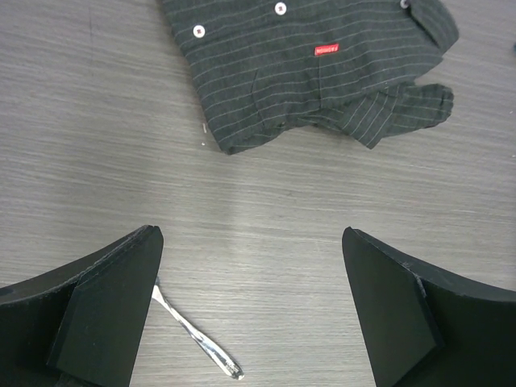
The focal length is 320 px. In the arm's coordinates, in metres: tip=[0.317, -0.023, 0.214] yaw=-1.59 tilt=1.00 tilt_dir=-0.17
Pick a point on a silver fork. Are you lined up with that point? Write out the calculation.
Silver fork: pixel (214, 351)
Going straight down, the gripper lands at: (210, 231)
Gap right in the picture ≈ 0.005 m
Gap up in the picture ≈ -0.126 m
Picture right, in the arm's axes = (cos(yaw), sin(yaw)) = (cos(-1.59), sin(-1.59)) = (-0.019, -1.000)
Picture up, in the arm's axes = (-sin(yaw), cos(yaw)) = (1.000, -0.019)
Move = gap right × picture right + gap up × picture up = 0.005 × (-0.019, -1.000) + (-0.126) × (1.000, -0.019) = (-0.126, -0.003) m
Target = tip + move = (0.317, -0.023) + (-0.126, -0.003) = (0.191, -0.026) m
Length of the move = √((-0.126)² + (-0.003)²) = 0.126 m
Lined up (within 0.02 m)? 0.126 ≥ 0.02, so no
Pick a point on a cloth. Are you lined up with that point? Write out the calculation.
Cloth: pixel (262, 82)
Going straight down, the gripper lands at: (210, 231)
Gap right in the picture ≈ 0.044 m
Gap up in the picture ≈ 0.148 m
Picture right, in the arm's axes = (cos(yaw), sin(yaw)) = (cos(-1.59), sin(-1.59)) = (-0.019, -1.000)
Picture up, in the arm's axes = (-sin(yaw), cos(yaw)) = (1.000, -0.019)
Move = gap right × picture right + gap up × picture up = 0.044 × (-0.019, -1.000) + 0.148 × (1.000, -0.019) = (0.147, -0.047) m
Target = tip + move = (0.317, -0.023) + (0.147, -0.047) = (0.464, -0.070) m
Length of the move = √(0.147² + (-0.047)²) = 0.154 m
Lined up (within 0.02 m)? 0.154 ≥ 0.02, so no
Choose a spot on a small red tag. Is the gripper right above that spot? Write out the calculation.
Small red tag: pixel (321, 50)
Going straight down, the gripper lands at: (210, 231)
Gap right in the picture ≈ 0.101 m
Gap up in the picture ≈ 0.181 m
Picture right, in the arm's axes = (cos(yaw), sin(yaw)) = (cos(-1.59), sin(-1.59)) = (-0.019, -1.000)
Picture up, in the arm's axes = (-sin(yaw), cos(yaw)) = (1.000, -0.019)
Move = gap right × picture right + gap up × picture up = 0.101 × (-0.019, -1.000) + 0.181 × (1.000, -0.019) = (0.179, -0.104) m
Target = tip + move = (0.317, -0.023) + (0.179, -0.104) = (0.496, -0.127) m
Length of the move = √(0.179² + (-0.104)²) = 0.207 m
Lined up (within 0.02 m)? 0.207 ≥ 0.02, so no
